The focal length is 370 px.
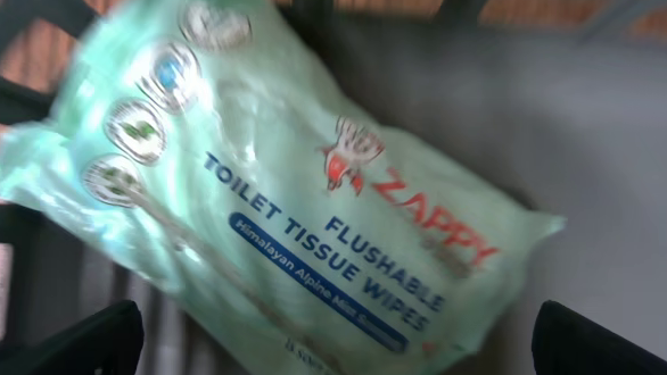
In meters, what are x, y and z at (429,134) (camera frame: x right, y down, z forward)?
(0.029, -0.016, 0.111)

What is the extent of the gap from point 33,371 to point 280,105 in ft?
0.22

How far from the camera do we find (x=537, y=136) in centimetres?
11.1

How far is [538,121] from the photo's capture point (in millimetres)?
111

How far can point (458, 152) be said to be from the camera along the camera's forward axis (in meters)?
0.11

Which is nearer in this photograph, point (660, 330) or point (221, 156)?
point (221, 156)

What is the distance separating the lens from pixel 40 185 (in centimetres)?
8.8

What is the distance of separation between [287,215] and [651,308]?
114 mm

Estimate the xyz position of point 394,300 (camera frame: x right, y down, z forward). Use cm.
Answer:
(1.4, 2.6, 8.5)

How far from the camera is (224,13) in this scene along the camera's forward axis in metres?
0.08

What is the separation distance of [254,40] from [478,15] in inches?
2.64

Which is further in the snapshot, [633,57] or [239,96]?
[633,57]

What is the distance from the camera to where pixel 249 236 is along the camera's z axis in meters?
0.09

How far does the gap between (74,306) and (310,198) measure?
0.282ft

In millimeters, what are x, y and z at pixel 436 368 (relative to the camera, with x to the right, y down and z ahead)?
(26, 45, 91)

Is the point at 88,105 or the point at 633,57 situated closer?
the point at 88,105

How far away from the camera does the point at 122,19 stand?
0.271ft

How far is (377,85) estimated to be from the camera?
0.366 ft

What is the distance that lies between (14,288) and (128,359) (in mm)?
43

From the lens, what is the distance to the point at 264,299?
0.283ft

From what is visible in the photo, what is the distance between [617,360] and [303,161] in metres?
0.07
